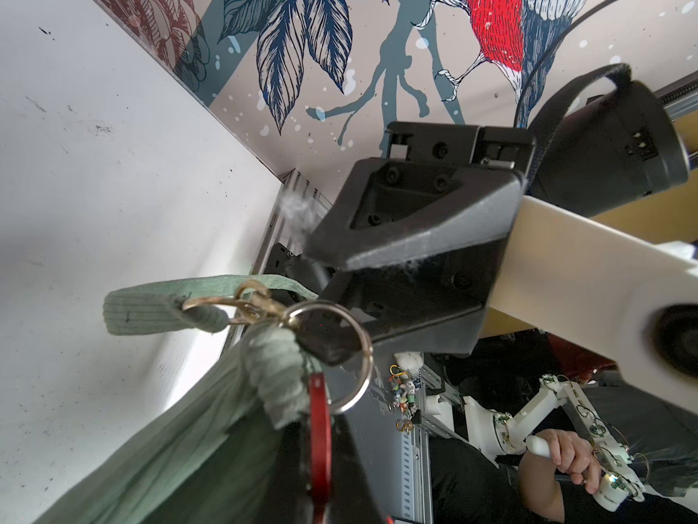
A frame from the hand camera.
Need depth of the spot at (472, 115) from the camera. The camera is 583 mm from the spot at (472, 115).
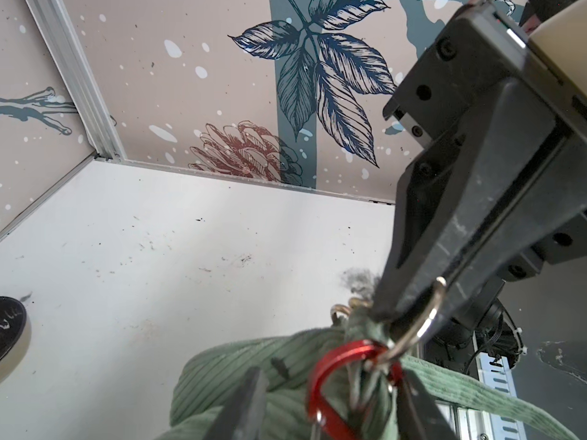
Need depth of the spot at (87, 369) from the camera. The camera is 479 mm from the spot at (87, 369).
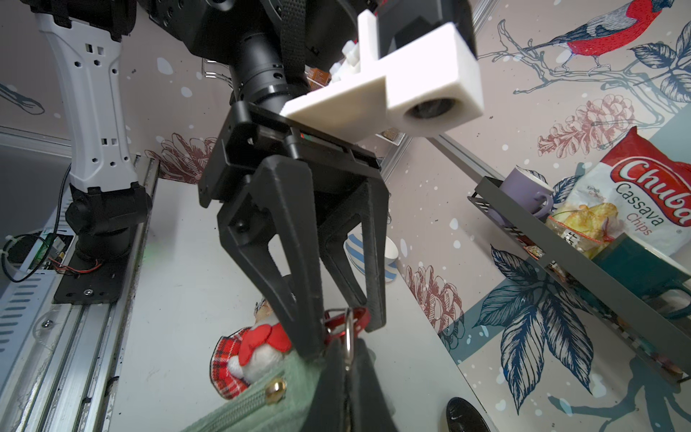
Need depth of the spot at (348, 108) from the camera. The camera is 115 mm from the spot at (348, 108).
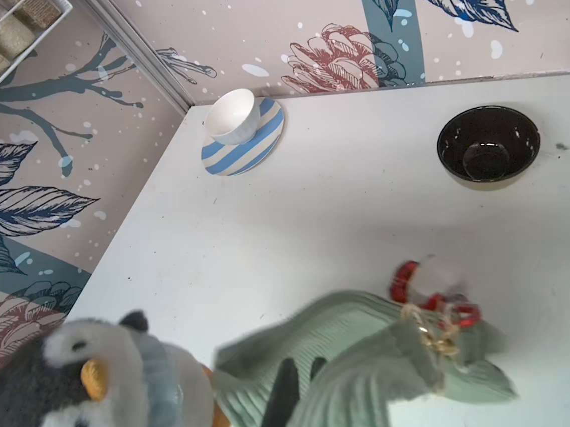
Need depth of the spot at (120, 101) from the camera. The camera is 802 mm from the spot at (120, 101).
